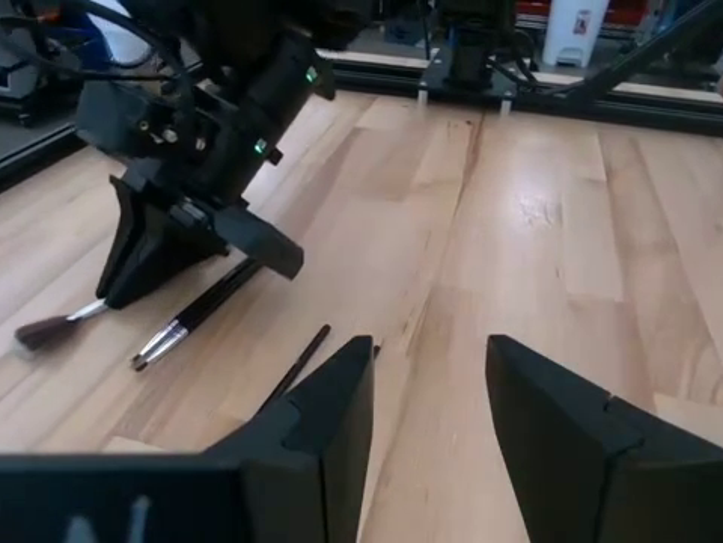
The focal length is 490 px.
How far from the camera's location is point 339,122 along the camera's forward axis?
57.6 centimetres

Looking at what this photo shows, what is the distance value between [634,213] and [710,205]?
0.083 m

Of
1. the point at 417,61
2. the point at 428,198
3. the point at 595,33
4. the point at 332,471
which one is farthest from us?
the point at 595,33

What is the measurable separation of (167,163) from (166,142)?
0.045 ft

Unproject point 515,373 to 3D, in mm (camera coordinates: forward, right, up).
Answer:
(83, 27, -18)

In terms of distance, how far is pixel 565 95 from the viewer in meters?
0.599

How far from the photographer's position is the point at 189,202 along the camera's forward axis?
0.304 m

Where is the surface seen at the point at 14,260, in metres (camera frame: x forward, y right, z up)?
(0.368, -0.253, 0.008)

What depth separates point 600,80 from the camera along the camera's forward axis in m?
0.583

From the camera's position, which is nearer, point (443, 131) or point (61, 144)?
point (61, 144)

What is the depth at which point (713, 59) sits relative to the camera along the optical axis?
3.014 meters

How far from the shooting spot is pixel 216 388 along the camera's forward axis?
276mm

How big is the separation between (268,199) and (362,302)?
15.7 cm

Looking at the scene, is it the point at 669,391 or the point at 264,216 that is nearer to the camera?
the point at 669,391

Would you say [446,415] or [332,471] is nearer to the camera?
[332,471]

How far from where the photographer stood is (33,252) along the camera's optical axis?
1.229ft

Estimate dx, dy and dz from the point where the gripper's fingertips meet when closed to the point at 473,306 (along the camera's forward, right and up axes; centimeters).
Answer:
(22.0, 6.0, -0.4)

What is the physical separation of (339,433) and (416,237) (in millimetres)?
331

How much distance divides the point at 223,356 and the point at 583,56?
3.760 meters

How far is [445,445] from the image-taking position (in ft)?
0.810

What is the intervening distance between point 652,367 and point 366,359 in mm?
264

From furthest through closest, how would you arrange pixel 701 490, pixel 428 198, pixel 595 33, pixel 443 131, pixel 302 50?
pixel 595 33
pixel 443 131
pixel 428 198
pixel 302 50
pixel 701 490

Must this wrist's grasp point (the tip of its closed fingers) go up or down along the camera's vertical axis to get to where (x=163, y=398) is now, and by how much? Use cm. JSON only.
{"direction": "down", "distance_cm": 4.9}

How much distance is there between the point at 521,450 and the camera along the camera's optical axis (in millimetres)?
83

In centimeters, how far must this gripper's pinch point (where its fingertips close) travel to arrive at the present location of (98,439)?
21.6

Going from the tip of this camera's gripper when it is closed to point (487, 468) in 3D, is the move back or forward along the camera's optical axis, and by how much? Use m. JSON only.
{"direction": "forward", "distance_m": 0.128}

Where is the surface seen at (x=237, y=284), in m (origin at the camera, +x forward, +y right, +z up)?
(0.344, -0.086, -0.009)
